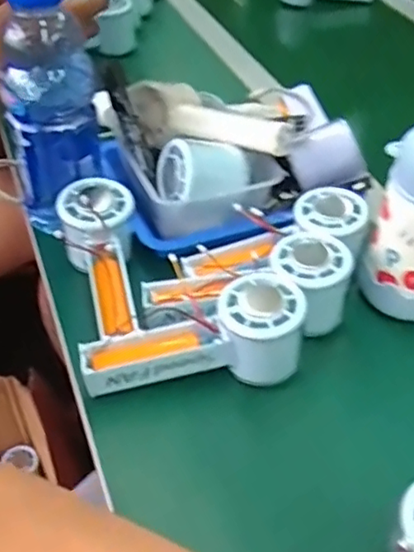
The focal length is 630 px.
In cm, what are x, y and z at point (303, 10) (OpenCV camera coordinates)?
(16.1, -44.3, 105.5)

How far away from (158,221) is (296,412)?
0.183 m

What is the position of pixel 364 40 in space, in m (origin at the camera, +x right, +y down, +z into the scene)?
(0.278, -0.413, 1.106)

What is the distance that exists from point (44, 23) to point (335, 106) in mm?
800

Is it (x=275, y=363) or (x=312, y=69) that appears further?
(x=312, y=69)

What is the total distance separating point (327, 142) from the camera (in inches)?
21.89

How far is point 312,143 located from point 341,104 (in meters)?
0.653

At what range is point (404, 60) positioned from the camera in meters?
1.129

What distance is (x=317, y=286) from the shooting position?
430mm

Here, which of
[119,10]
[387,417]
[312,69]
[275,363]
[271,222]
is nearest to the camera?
[275,363]

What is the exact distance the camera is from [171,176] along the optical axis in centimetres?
51.0

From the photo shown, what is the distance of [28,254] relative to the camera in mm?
799

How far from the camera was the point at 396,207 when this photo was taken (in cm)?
43.9

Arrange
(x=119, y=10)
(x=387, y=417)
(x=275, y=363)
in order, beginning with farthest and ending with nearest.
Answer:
1. (x=119, y=10)
2. (x=387, y=417)
3. (x=275, y=363)

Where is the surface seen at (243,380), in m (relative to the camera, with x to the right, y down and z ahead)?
(0.025, 0.072, 0.430)

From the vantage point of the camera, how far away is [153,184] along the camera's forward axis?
0.537 m

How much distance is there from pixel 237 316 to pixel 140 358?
0.223 feet

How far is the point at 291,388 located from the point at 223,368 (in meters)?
0.059

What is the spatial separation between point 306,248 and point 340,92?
2.556ft

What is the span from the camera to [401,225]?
43.8 centimetres

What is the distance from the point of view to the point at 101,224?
47.0 centimetres

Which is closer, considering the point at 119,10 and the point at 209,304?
the point at 209,304

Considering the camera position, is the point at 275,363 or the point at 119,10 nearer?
the point at 275,363
